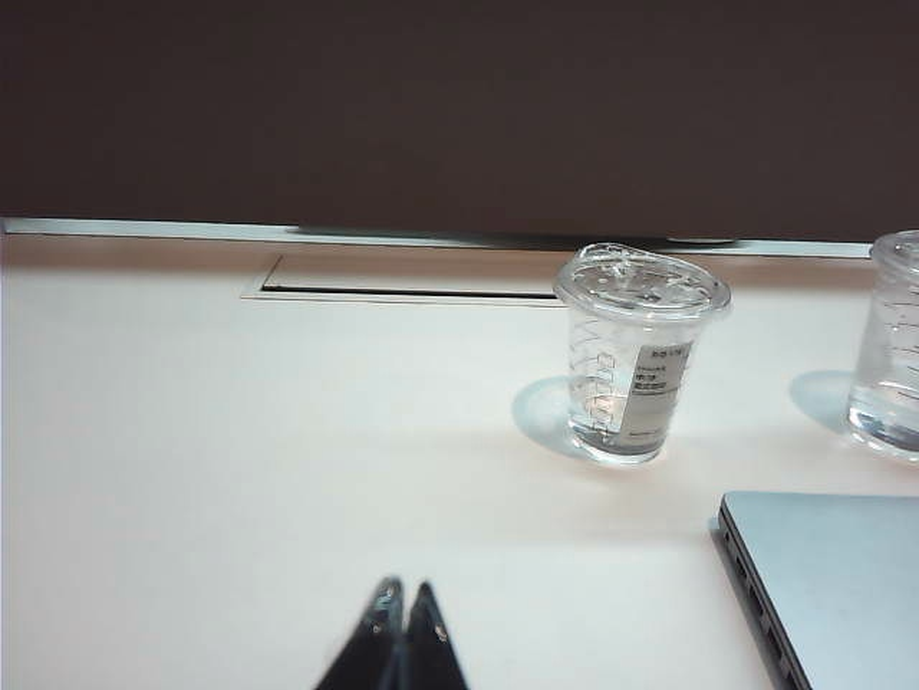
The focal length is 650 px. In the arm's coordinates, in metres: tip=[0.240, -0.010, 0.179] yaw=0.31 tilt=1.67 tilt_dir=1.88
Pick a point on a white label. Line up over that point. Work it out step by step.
White label: pixel (656, 391)
Spot straight below the gripper: below the image
Gap right in the image ≈ 0.117 m
Gap up in the image ≈ 0.265 m
Image right, in the arm's axes = (cos(yaw), sin(yaw)) = (cos(0.31), sin(0.31)) = (0.952, 0.305)
Image up, in the arm's axes = (-sin(yaw), cos(yaw)) = (-0.305, 0.952)
Move = gap right × image right + gap up × image up = 0.117 × (0.952, 0.305) + 0.265 × (-0.305, 0.952) = (0.031, 0.288) m
Goal = tip + move = (0.240, -0.010) + (0.031, 0.288) = (0.271, 0.278) m
Distance to move = √(0.031² + 0.288²) = 0.290 m
Lined up already (within 0.02 m)? 0.290 ≥ 0.02, so no
